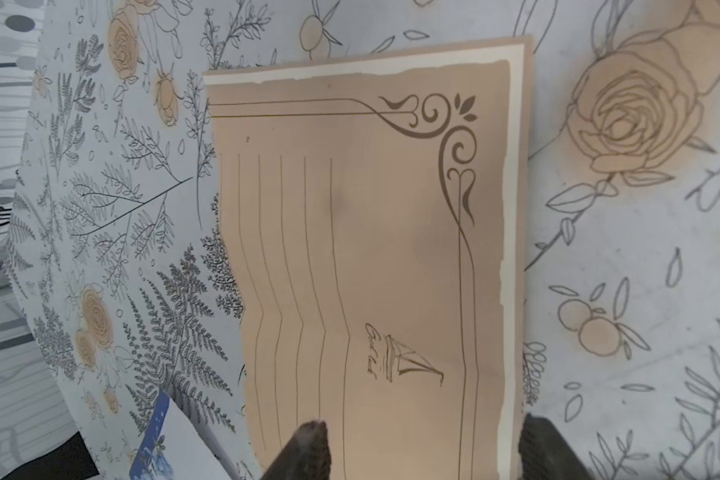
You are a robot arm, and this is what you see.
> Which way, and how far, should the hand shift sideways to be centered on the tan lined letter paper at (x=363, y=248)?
1.8 cm left
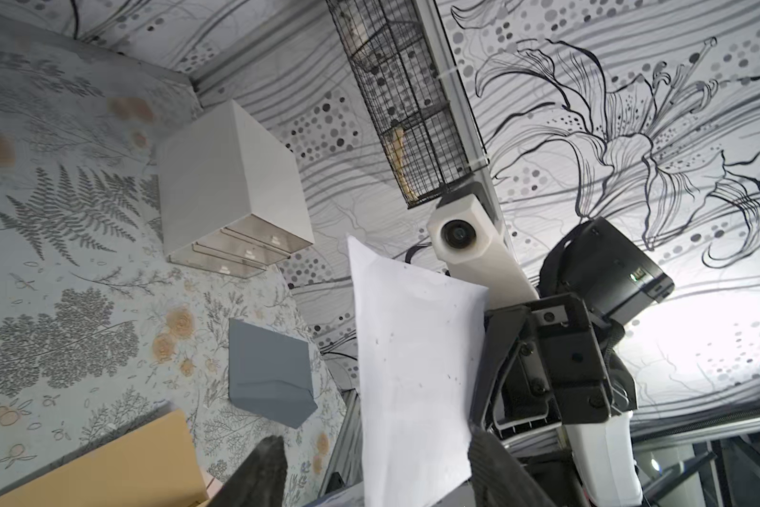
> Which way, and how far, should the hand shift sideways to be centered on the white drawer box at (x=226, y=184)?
18.8 cm left
